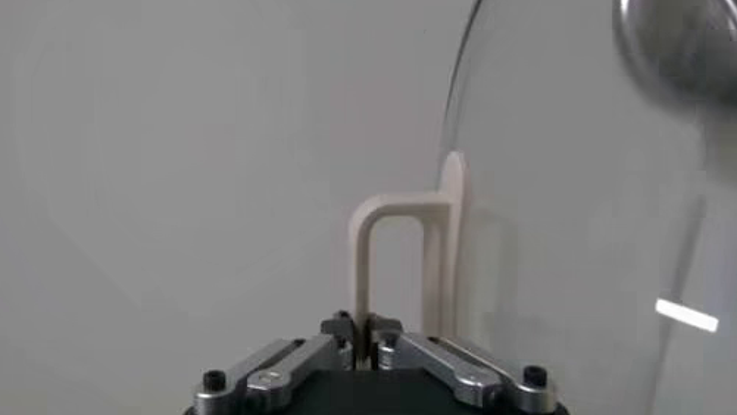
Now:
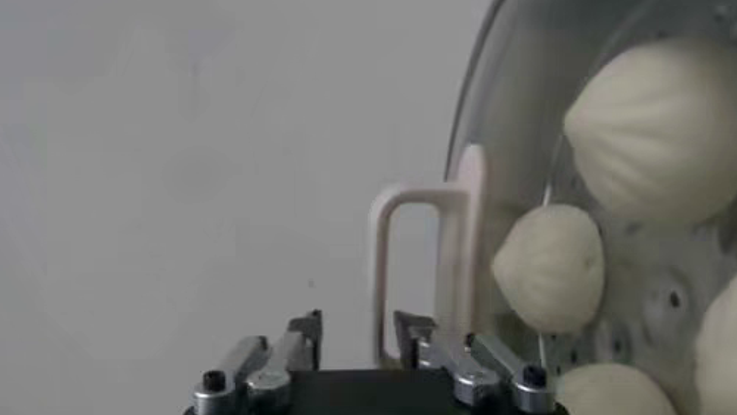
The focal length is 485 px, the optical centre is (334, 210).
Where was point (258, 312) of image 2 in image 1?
[366, 62]
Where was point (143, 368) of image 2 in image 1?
[240, 117]
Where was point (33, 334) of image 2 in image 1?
[129, 77]
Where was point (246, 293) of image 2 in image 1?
[355, 40]
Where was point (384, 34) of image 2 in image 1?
out of view
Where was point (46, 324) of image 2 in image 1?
[143, 66]
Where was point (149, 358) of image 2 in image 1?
[247, 106]
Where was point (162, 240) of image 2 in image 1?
out of view
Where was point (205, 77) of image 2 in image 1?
out of view
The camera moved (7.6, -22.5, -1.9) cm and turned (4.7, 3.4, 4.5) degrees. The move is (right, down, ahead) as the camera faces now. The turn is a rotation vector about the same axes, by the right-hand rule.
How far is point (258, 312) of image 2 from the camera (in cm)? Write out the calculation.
Match in image 1: (366, 62)
Lens distortion: small
Without the rotation = (366, 62) rotated by (-4.7, -3.4, -4.5) degrees = (327, 104)
Parallax in y = 104 - 312 = -208 px
Pixels from centre = 104 - 210 = -106 px
Depth = (focal length * move down - pixels from centre * move ahead) / parallax = (485 * (-22.5) - (-106) * (-1.9)) / (-208) = (-10912.5 - 201.4) / (-208) = -11113.9 / (-208) = 53.4 cm
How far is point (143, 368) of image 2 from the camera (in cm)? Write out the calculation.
Match in image 1: (240, 117)
Lens distortion: small
Without the rotation = (240, 117) rotated by (-4.7, -3.4, -4.5) degrees = (206, 165)
Parallax in y = 165 - 368 = -203 px
Pixels from centre = 165 - 210 = -45 px
Depth = (focal length * move down - pixels from centre * move ahead) / parallax = (485 * (-22.5) - (-45) * (-1.9)) / (-203) = (-10912.5 - 85.5) / (-203) = -10998 / (-203) = 54.2 cm
